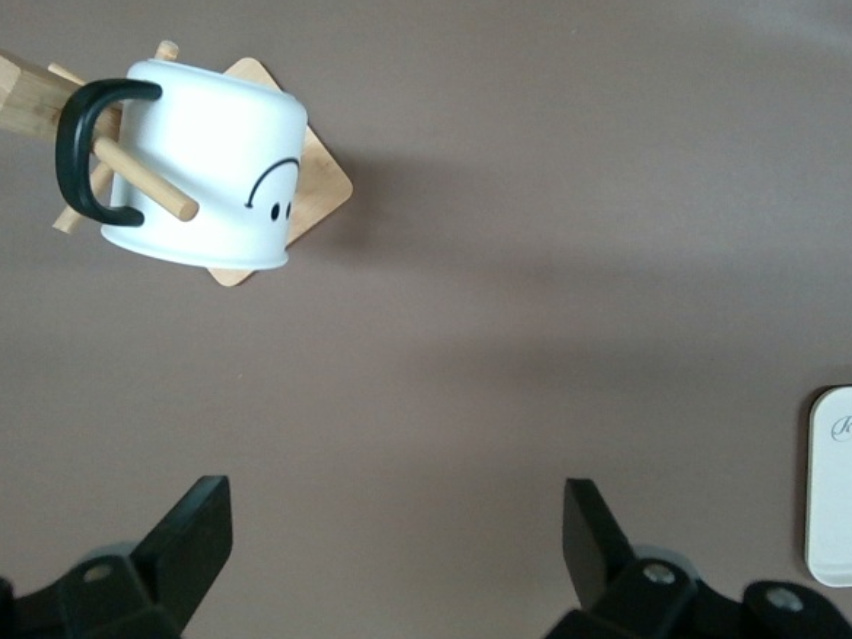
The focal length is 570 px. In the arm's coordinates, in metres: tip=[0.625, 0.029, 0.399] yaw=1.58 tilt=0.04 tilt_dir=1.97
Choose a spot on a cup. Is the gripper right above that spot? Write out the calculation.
Cup: at (222, 136)
Going straight down, the gripper lands at: (409, 328)
Gap right in the image ≈ -0.078 m
Gap up in the image ≈ 0.129 m
Image right, in the arm's axes = (cos(yaw), sin(yaw)) = (cos(1.58), sin(1.58)) = (-0.009, 1.000)
Image up, in the arm's axes = (-sin(yaw), cos(yaw)) = (-1.000, -0.009)
Move = gap right × image right + gap up × image up = -0.078 × (-0.009, 1.000) + 0.129 × (-1.000, -0.009) = (-0.128, -0.079) m
Target = tip + move = (0.625, 0.029) + (-0.128, -0.079) = (0.497, -0.050) m
Length of the move = √((-0.128)² + (-0.079)²) = 0.150 m
Lined up (within 0.02 m)? 0.150 ≥ 0.02, so no
